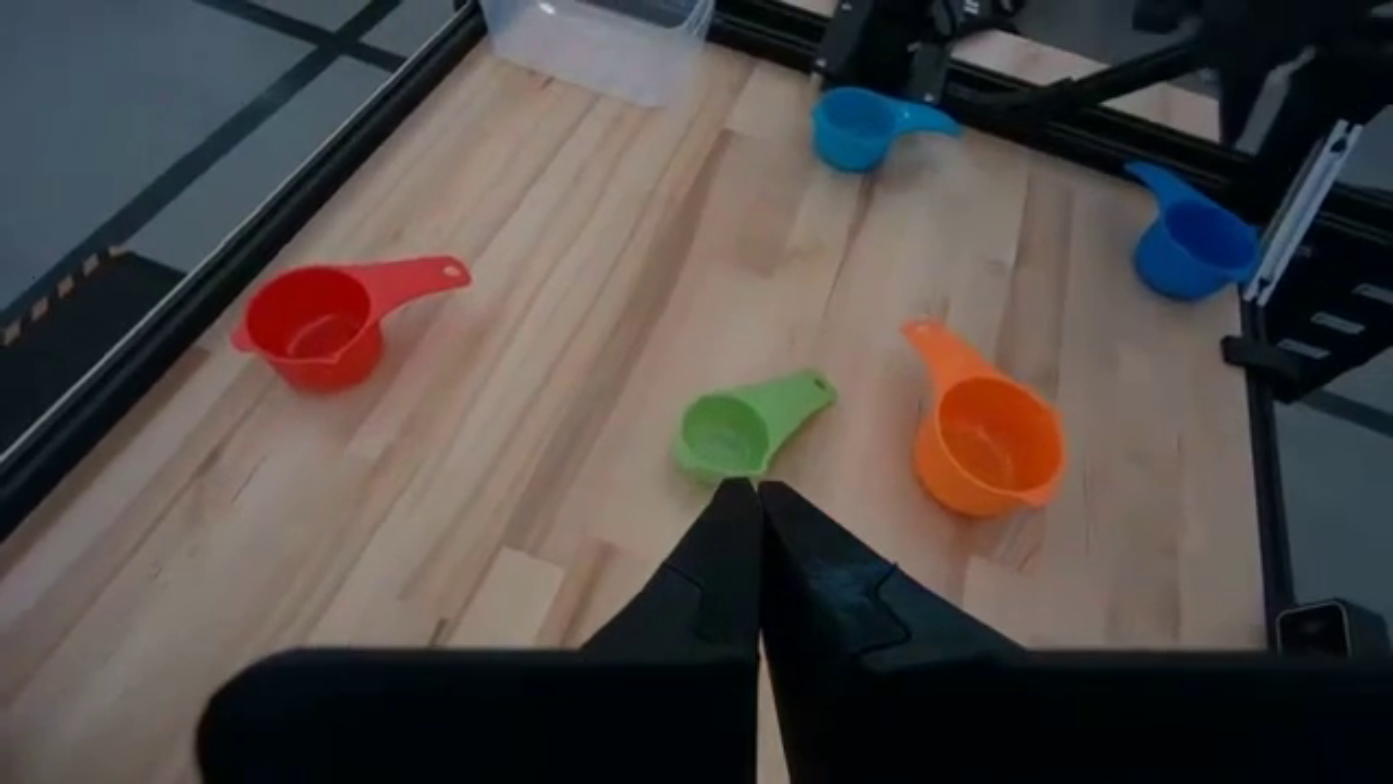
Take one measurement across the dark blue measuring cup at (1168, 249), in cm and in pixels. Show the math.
Physical span ~ 8.6 cm
Opposite edges: (1147, 282), (1204, 197)
Span in pixels = sqrt((1204 - 1147)**2 + (282 - 197)**2) = 102 px
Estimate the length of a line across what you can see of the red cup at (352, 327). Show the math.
Physical span ~ 7.5 cm
Opposite edges: (348, 265), (357, 383)
Span in pixels = sqrt((357 - 348)**2 + (383 - 265)**2) = 118 px
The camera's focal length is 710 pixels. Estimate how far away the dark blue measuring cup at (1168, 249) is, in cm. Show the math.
Depth = focal length * physical span / span in pixels = 710 * 8.6 / 102 = 59.9 cm
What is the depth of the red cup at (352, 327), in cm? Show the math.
Depth = focal length * physical span / span in pixels = 710 * 7.5 / 118 = 45.1 cm
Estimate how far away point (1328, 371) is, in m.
0.73
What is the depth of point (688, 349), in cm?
50.8
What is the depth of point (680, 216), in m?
0.57
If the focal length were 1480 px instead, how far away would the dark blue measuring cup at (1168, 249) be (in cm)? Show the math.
Depth = focal length * physical span / span in pixels = 1480 * 8.6 / 102 = 124.8 cm
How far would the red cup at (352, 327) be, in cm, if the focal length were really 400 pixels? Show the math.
Depth = focal length * physical span / span in pixels = 400 * 7.5 / 118 = 25.4 cm
